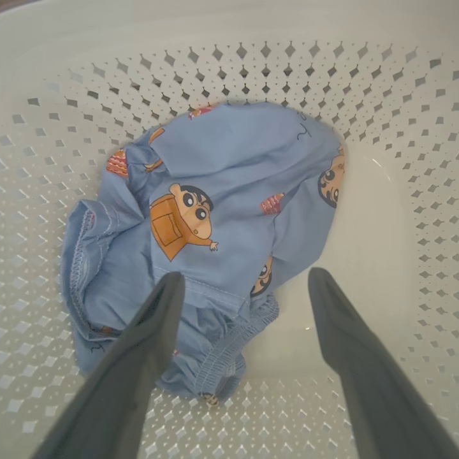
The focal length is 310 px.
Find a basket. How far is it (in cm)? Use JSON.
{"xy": [422, 128], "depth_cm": 18.9}
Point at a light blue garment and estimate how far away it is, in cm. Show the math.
Location: (230, 166)
Endpoints: (100, 182), (273, 292)
Size in pixels = √((273 - 100)² + (292 - 182)²) = 205 px
True size ≈ 14.6 cm
Distance from the camera = focal length · true size / size in pixels = 310 · 14.6 / 205 = 22.1 cm
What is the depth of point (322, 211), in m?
0.226
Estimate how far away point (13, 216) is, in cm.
16.8
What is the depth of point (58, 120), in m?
0.171
